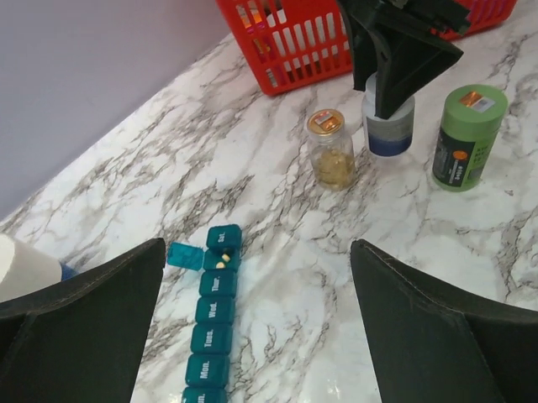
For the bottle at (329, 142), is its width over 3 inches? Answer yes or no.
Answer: no
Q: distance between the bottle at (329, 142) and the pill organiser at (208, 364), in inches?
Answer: roughly 9.9 inches
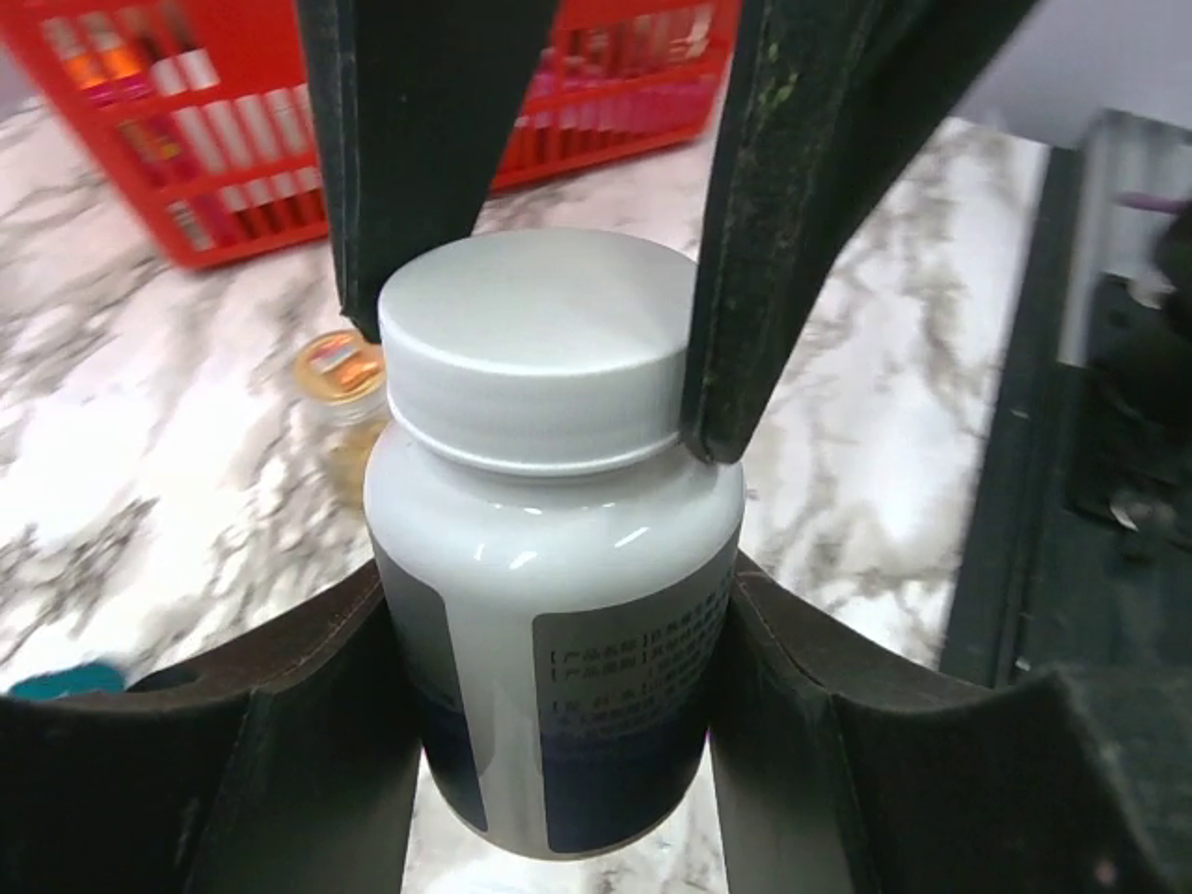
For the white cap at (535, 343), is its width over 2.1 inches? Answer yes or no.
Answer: no
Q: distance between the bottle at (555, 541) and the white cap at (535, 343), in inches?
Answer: roughly 0.8 inches
